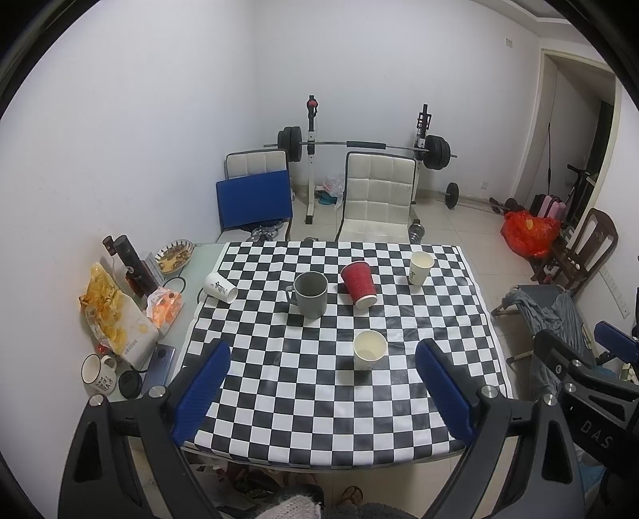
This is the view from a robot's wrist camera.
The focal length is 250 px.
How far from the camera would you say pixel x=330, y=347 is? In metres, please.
In this image, the depth of pixel x=330, y=347 is roughly 0.59 m.
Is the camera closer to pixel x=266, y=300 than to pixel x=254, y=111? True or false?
True.
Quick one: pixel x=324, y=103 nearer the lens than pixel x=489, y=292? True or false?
False.
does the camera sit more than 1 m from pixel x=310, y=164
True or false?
True.
